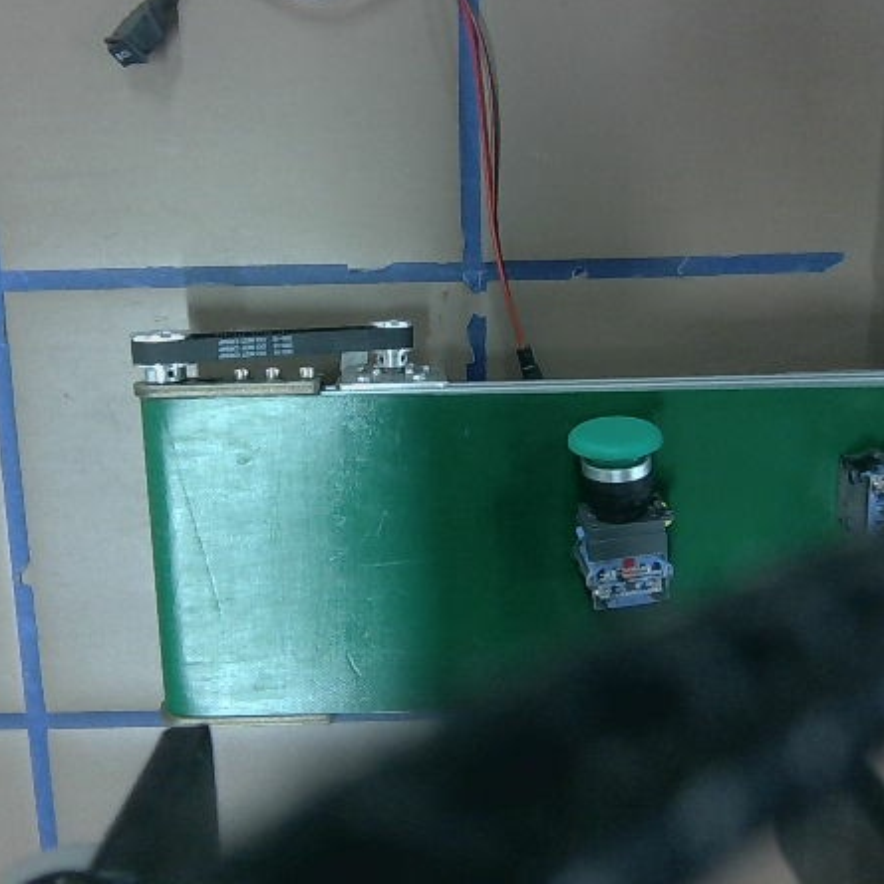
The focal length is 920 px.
Distance and direction, both horizontal and vertical, from the gripper's aim to the green button in inches?
=> right 2.6 in, up 0.7 in
how much further forward from the fingertips to the green button
Answer in inches.
=> 9.4 in
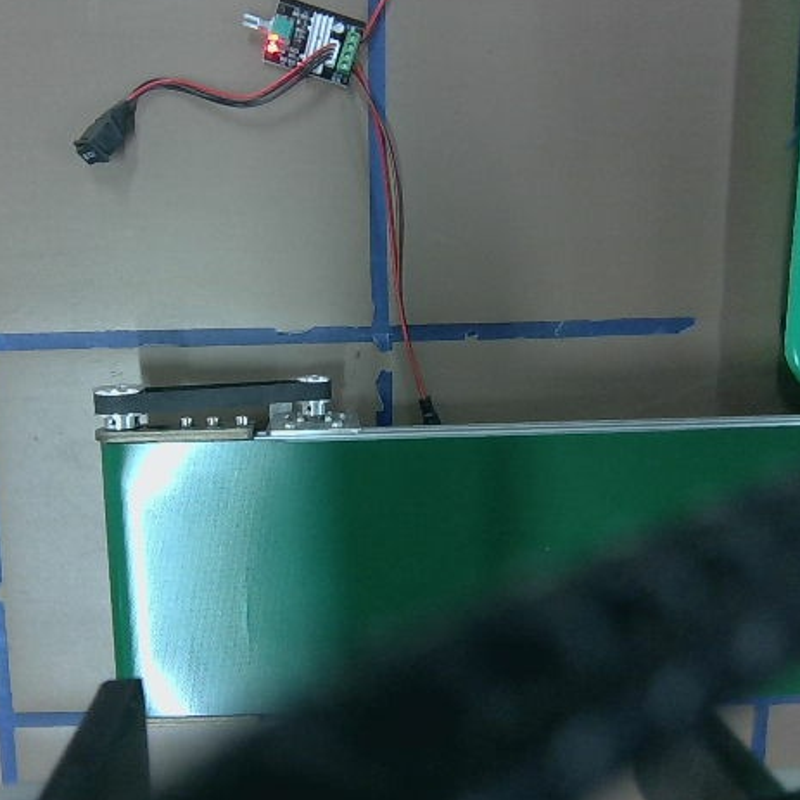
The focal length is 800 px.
Distance and direction, both horizontal and vertical, from the gripper's aim to the small controller board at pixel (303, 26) in inches?
=> left 1.0 in, up 9.2 in
how much further forward from the fingertips to the small controller board
Answer in inches.
=> 12.2 in
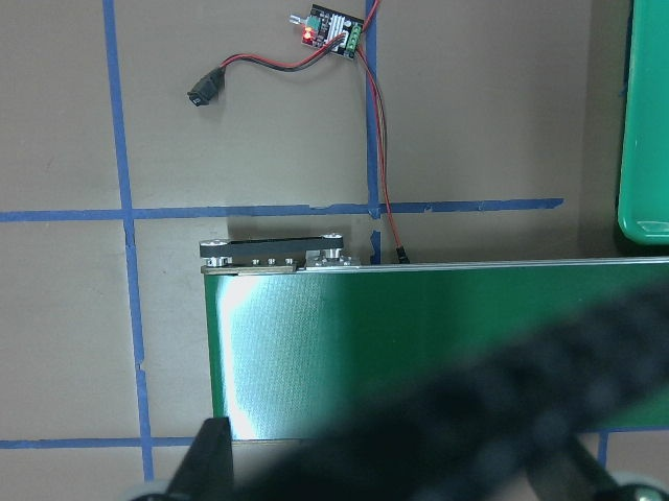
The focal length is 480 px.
Distance and direction, both horizontal and vertical, from the gripper's aim to the small controller board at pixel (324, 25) in inches?
=> left 1.0 in, up 9.1 in
how much further forward from the fingertips to the small controller board
Answer in inches.
=> 12.2 in
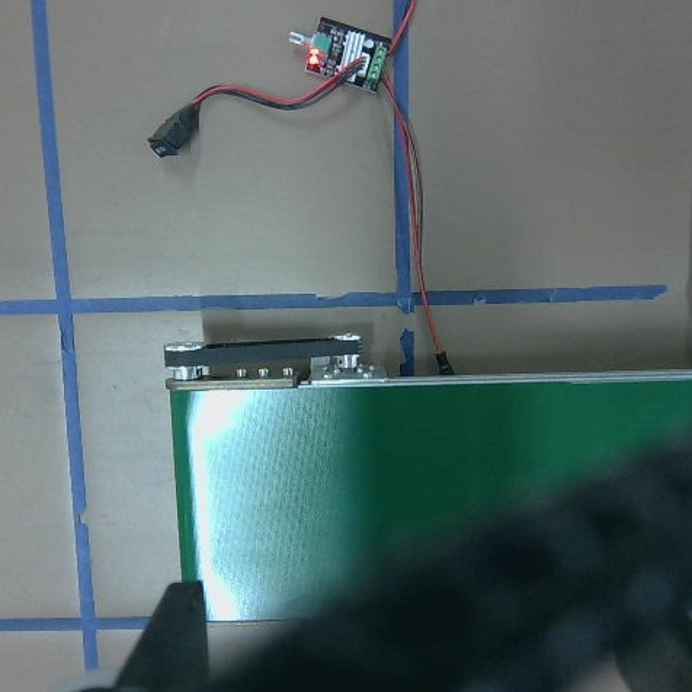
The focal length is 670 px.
Distance and direction, both horizontal and vertical, from the gripper's aim to the small controller board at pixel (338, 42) in inches?
=> left 1.0 in, up 9.0 in
how much further forward from the fingertips to the small controller board
Answer in inches.
=> 12.4 in
